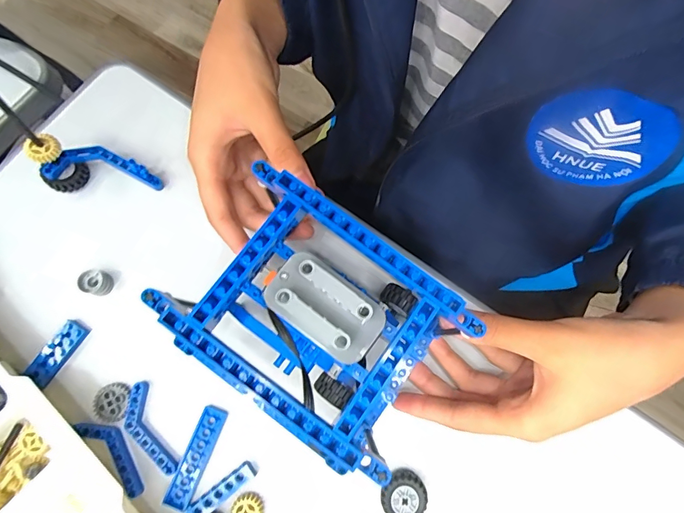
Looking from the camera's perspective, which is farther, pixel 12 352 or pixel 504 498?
pixel 504 498

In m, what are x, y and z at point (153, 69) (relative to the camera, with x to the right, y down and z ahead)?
(-0.463, -0.462, 1.061)

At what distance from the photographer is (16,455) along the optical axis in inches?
10.93

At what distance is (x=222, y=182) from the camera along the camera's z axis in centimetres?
27.7

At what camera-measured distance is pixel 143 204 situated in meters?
0.329

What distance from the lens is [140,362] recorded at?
305mm

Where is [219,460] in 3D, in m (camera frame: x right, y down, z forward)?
(-0.081, 0.136, 0.283)

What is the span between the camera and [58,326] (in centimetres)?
30.8

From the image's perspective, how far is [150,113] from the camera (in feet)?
1.174

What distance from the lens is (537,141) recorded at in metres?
0.226

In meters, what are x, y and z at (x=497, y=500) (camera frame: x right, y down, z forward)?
(0.178, 0.278, 0.462)

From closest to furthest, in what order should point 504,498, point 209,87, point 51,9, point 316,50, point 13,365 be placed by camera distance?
point 209,87
point 13,365
point 316,50
point 504,498
point 51,9

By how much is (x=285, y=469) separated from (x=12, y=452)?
6.71 inches

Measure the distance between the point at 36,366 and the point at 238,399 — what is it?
140 mm

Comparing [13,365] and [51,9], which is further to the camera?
[51,9]

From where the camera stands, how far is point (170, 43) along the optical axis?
1.080 m

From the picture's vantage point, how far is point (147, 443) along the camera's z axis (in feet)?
0.923

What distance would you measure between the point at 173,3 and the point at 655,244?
123.4cm

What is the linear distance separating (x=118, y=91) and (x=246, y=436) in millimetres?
294

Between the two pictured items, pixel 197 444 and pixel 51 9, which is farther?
pixel 51 9

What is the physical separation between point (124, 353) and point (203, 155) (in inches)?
6.06

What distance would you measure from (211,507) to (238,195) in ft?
0.667

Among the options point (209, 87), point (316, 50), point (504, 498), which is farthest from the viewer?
point (504, 498)
